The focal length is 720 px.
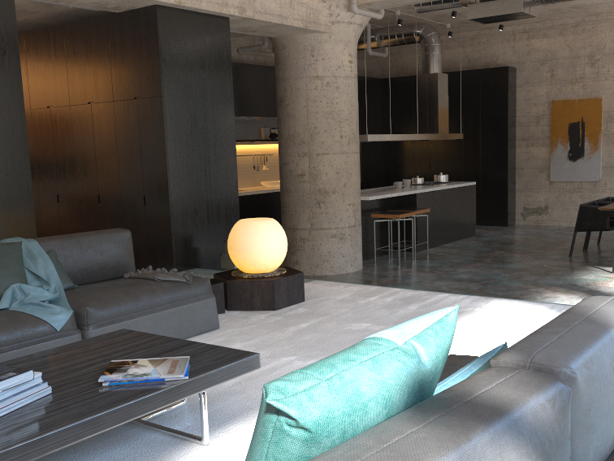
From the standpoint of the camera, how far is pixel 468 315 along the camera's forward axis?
491 centimetres

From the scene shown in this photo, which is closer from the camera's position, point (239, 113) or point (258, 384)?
point (258, 384)

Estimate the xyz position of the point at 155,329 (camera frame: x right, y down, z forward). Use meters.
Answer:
(-0.92, 0.60, 4.36)

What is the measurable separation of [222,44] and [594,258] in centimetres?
581

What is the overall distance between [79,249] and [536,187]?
10987 millimetres

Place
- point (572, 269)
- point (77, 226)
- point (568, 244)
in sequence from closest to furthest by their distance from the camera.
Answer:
point (77, 226) < point (572, 269) < point (568, 244)

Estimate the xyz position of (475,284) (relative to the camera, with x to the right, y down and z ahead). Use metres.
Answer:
(1.97, 0.63, 8.34)

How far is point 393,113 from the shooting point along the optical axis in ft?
49.5

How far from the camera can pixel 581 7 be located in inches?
477

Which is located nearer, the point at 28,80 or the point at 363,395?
the point at 363,395

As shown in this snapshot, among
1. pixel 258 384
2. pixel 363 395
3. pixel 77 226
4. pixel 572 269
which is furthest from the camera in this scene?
pixel 572 269

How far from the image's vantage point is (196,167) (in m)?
7.38

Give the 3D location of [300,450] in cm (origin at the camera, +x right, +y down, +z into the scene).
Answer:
(-1, 38, 125)

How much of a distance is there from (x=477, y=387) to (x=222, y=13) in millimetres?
6629

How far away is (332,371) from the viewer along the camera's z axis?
1312mm

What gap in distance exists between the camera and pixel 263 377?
12.3 ft

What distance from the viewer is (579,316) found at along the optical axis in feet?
6.53

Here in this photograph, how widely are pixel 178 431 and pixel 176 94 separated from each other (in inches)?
187

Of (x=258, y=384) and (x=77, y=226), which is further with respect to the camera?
(x=77, y=226)

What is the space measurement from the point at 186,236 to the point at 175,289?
2822 mm

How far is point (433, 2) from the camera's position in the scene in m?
9.09

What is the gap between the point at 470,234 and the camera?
41.1 feet

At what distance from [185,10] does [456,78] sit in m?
8.14
